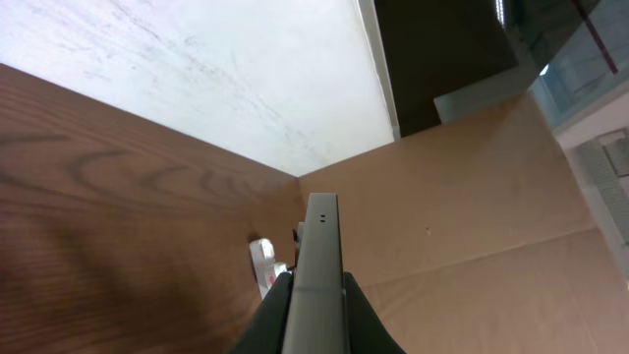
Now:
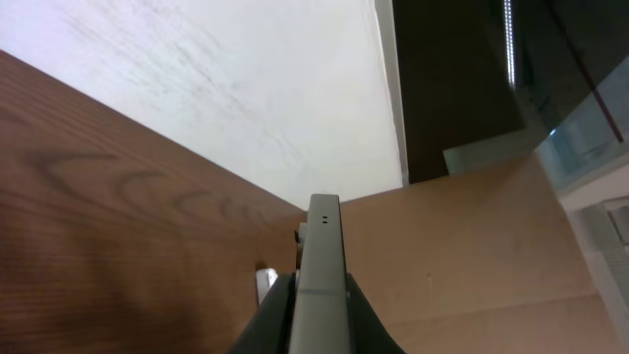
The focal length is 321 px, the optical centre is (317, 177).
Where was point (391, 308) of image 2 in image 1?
[392, 263]
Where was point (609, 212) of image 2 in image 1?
[604, 147]
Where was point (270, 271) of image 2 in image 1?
[264, 241]
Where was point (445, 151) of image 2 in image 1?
[436, 100]
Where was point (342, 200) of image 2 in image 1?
[333, 161]
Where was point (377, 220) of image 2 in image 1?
[371, 178]
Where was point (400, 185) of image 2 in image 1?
[392, 139]
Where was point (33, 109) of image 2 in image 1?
out of view
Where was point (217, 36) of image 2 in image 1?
out of view
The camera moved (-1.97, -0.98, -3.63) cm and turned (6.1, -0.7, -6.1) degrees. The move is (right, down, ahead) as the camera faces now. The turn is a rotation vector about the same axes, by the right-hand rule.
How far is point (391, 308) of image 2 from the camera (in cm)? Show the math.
In image 1: (392, 263)
Lens distortion: small
With the camera's turn undone = (392, 263) rotated by (-6.1, 0.7, 6.1) degrees = (387, 309)
Disparity in x = 387 - 391 = -4 px, too small to triangulate
Depth ≈ 96.9 cm
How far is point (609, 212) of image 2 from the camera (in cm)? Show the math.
In image 1: (604, 147)
Lens distortion: small
With the camera's turn undone = (604, 147) rotated by (-6.1, 0.7, 6.1) degrees = (611, 212)
Disparity in x = 611 - 609 = 2 px, too small to triangulate
Depth ≈ 280.0 cm
